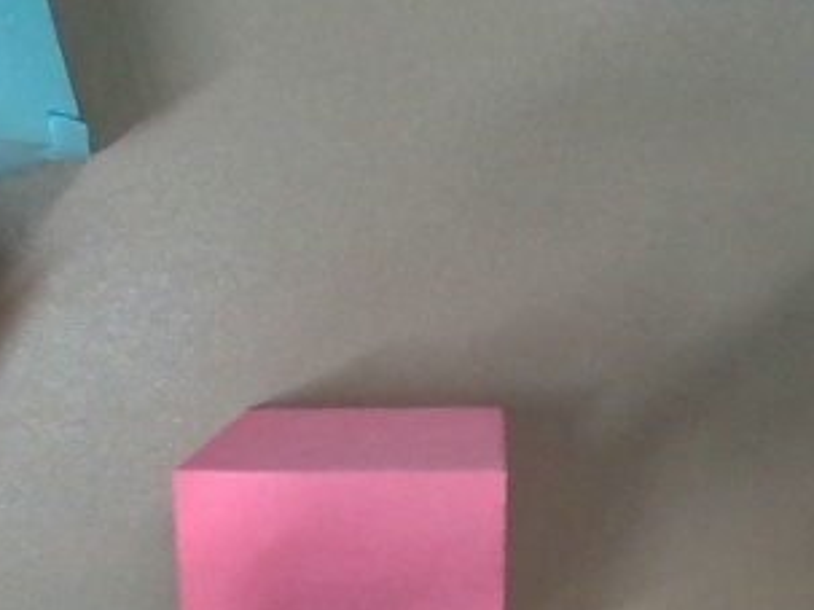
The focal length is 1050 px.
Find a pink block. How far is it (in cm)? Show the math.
Position in the image: (342, 587)
Endpoints: (181, 593), (503, 593)
Span in the image = 503 - 181 = 322 px
True span ≈ 5.9 cm
Distance from the camera = focal length * true span / span in the image = 1050 * 5.9 / 322 = 19.2 cm
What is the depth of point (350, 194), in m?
0.230
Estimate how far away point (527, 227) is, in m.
0.229
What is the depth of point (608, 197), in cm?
22.6
